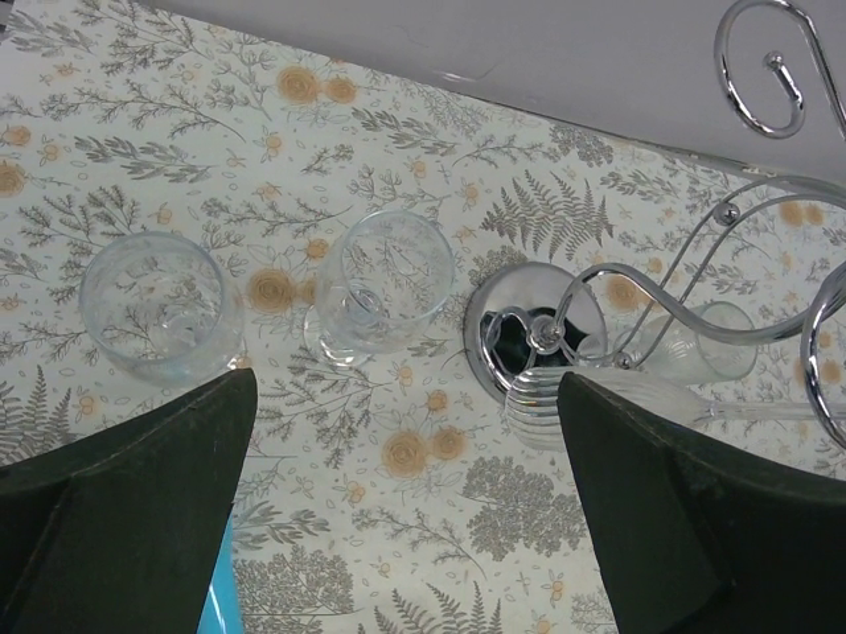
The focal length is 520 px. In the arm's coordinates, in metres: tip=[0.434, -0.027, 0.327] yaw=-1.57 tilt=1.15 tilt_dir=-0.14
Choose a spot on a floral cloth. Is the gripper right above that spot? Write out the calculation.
Floral cloth: pixel (394, 511)
Going straight down, the gripper lands at: (300, 429)
Gap right in the image ≈ 0.082 m
Gap up in the image ≈ -0.068 m
Image right, in the arm's axes = (cos(yaw), sin(yaw)) = (cos(-1.57), sin(-1.57)) = (0.001, -1.000)
Image up, in the arm's axes = (-sin(yaw), cos(yaw)) = (1.000, 0.001)
Move = gap right · image right + gap up · image up = 0.082 · (0.001, -1.000) + (-0.068) · (1.000, 0.001) = (-0.068, -0.082) m
New position = tip + move = (0.434, -0.027) + (-0.068, -0.082) = (0.366, -0.109) m
Length of the move = √((-0.068)² + (-0.082)²) = 0.107 m
Lined up (within 0.02 m)? 0.107 ≥ 0.02, so no
